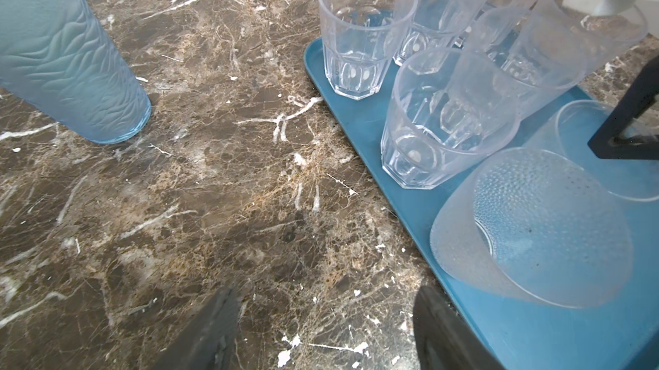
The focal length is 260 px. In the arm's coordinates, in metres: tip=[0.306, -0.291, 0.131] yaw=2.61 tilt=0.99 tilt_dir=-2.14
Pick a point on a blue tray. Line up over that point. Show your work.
Blue tray: at (613, 344)
Spot straight below the gripper: (314, 307)
Error right in the picture ≈ 0.228 m
Error up in the picture ≈ -0.023 m
Picture right, in the arm's axes = (cos(yaw), sin(yaw)) = (cos(2.61), sin(2.61)) = (-0.862, 0.507)
Picture up, in the arm's axes = (-sin(yaw), cos(yaw)) = (-0.507, -0.862)
Move = error right × picture right + error up × picture up = 0.228 × (-0.862, 0.507) + (-0.023) × (-0.507, -0.862) = (-0.185, 0.135) m
Goal = tip + move = (0.306, -0.291) + (-0.185, 0.135) = (0.121, -0.156) m
Length of the move = √((-0.185)² + 0.135²) = 0.229 m
Lined up before moving (within 0.02 m)? 0.229 ≥ 0.02, so no
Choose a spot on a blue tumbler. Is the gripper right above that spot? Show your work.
Blue tumbler: at (31, 37)
Spot straight below the gripper: (314, 307)
Error right in the picture ≈ -0.173 m
Error up in the picture ≈ 0.129 m
Picture right, in the arm's axes = (cos(yaw), sin(yaw)) = (cos(2.61), sin(2.61)) = (-0.862, 0.507)
Picture up, in the arm's axes = (-sin(yaw), cos(yaw)) = (-0.507, -0.862)
Move = error right × picture right + error up × picture up = -0.173 × (-0.862, 0.507) + 0.129 × (-0.507, -0.862) = (0.084, -0.199) m
Goal = tip + move = (0.306, -0.291) + (0.084, -0.199) = (0.390, -0.490) m
Length of the move = √(0.084² + (-0.199)²) = 0.216 m
Lined up (within 0.02 m)? 0.216 ≥ 0.02, so no
